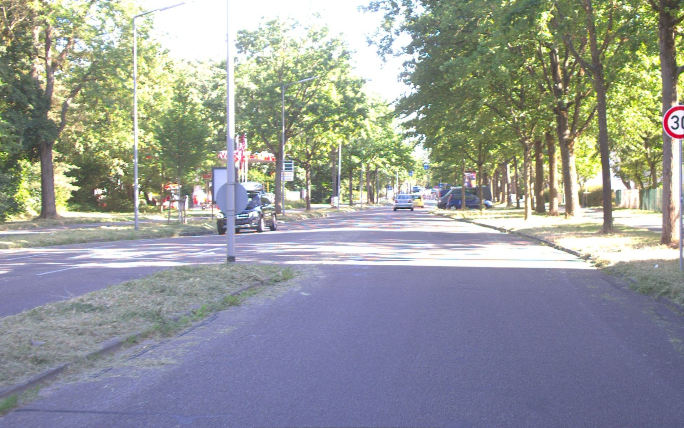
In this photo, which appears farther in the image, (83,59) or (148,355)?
(83,59)

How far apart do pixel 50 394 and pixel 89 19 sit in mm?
46072

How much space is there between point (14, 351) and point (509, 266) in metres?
15.3

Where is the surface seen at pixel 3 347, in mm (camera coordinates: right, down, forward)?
(-2925, 1192, 10606)

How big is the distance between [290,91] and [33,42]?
24457 millimetres

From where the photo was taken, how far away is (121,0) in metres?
54.8

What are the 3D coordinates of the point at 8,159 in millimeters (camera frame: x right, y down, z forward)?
(-14313, -2127, 52671)

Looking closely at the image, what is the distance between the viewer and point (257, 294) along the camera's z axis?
1735 centimetres

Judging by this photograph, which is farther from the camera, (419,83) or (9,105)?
(419,83)

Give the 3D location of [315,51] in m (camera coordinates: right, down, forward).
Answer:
(-1.53, -10.10, 78.44)

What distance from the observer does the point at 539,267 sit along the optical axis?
953 inches

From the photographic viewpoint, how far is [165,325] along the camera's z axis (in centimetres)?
1288

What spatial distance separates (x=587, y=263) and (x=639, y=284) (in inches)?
232

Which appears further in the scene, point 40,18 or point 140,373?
point 40,18

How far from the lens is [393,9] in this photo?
51.9m

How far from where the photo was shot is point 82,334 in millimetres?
11827

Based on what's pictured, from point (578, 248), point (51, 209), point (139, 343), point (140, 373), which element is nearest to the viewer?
point (140, 373)

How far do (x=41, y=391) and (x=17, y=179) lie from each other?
157 ft

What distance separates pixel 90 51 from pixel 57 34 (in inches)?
223

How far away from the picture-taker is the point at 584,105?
167ft

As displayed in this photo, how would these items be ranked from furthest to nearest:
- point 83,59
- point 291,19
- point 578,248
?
point 291,19 > point 83,59 > point 578,248

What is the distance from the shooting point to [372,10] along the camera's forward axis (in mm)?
52439

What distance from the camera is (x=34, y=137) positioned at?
178 feet
